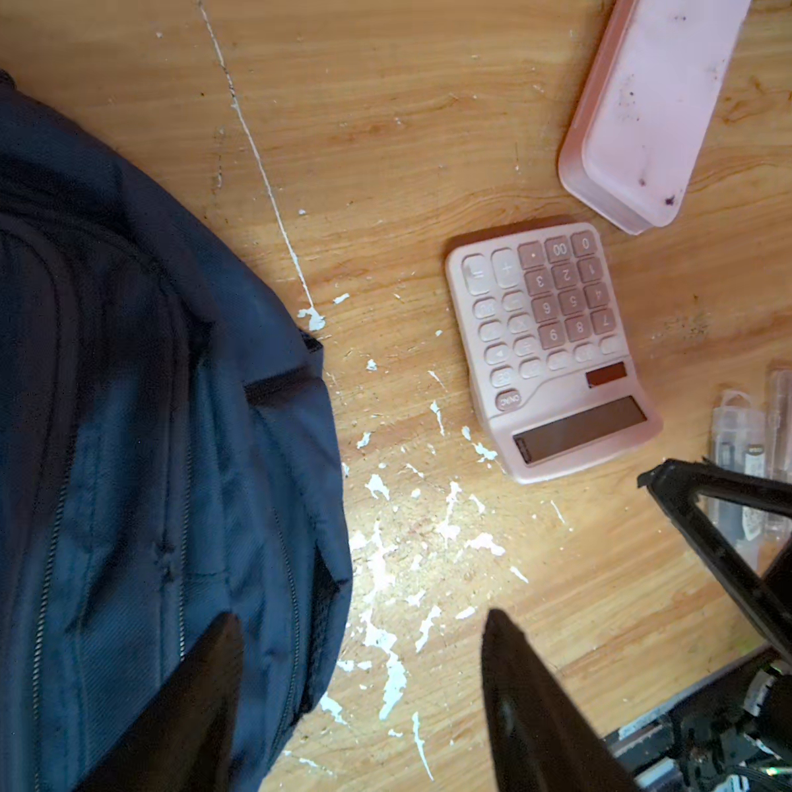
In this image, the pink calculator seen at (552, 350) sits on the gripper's right.
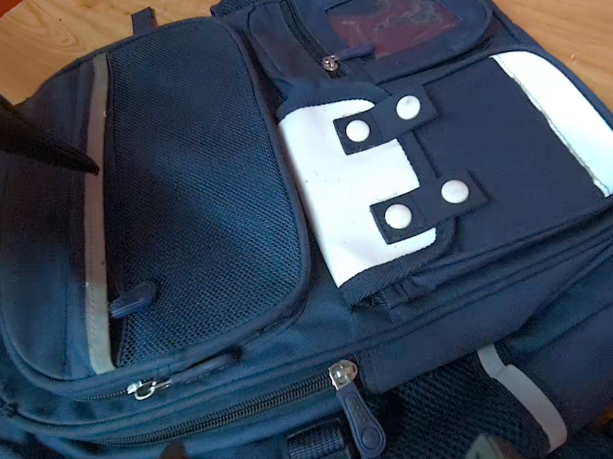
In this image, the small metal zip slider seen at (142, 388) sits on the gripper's left.
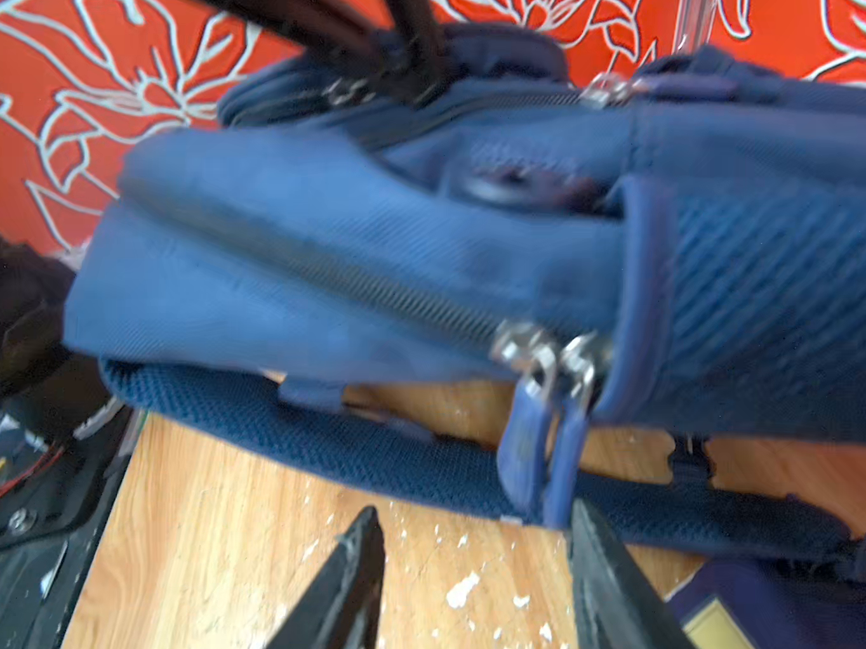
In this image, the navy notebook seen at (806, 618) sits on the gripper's right.
